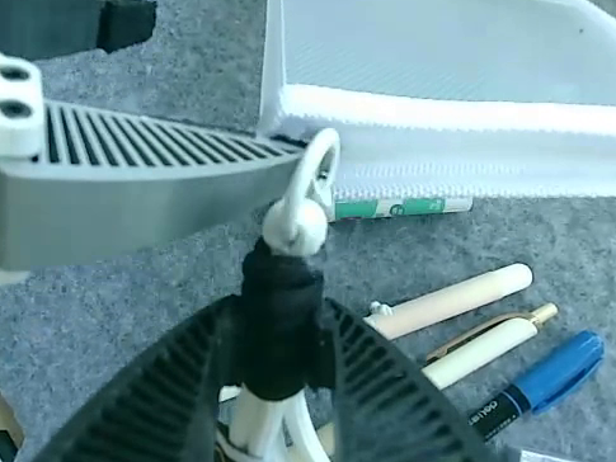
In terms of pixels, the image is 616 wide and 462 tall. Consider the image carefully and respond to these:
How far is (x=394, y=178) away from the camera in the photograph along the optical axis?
146 mm

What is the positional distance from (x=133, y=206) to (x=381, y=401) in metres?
0.051

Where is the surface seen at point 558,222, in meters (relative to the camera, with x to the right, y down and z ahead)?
(0.111, -0.004, 0.255)

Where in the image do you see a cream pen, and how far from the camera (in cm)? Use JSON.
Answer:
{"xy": [452, 295], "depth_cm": 23.6}

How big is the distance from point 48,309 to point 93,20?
13.0cm

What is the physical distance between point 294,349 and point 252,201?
0.032 metres

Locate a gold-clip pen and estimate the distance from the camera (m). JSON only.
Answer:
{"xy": [484, 343], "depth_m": 0.231}

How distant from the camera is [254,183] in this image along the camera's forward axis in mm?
111

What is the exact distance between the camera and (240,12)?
0.939 feet

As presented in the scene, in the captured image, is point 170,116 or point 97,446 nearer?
point 97,446

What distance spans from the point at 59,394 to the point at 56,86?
141mm

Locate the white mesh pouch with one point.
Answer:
(433, 41)

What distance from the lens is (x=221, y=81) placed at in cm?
27.4

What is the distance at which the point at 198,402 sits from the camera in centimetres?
9.6

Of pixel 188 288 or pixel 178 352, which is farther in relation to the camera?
pixel 188 288

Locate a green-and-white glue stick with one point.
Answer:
(396,207)

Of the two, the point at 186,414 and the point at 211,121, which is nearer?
the point at 186,414

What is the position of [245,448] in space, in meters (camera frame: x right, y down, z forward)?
(-0.014, 0.048, 0.130)

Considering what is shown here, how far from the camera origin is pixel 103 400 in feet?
0.303

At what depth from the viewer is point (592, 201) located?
0.259 m

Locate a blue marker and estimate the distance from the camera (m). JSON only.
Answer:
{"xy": [536, 378], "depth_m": 0.225}

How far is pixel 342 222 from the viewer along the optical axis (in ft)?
0.832
